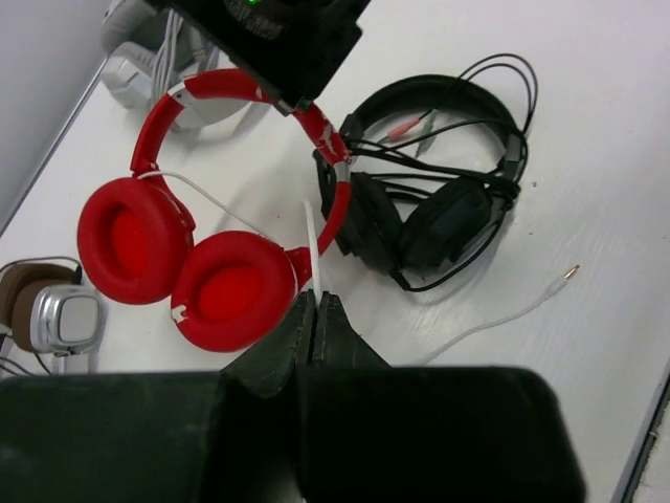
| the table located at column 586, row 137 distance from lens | 0.356 m |
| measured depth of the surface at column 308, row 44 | 0.211 m |
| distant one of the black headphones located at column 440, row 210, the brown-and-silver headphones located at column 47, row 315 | The brown-and-silver headphones |
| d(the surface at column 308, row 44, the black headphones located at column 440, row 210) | 0.149 m |
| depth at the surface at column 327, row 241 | 0.295 m |
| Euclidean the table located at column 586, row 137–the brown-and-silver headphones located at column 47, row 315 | 0.521 m |
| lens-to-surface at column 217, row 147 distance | 0.466 m |
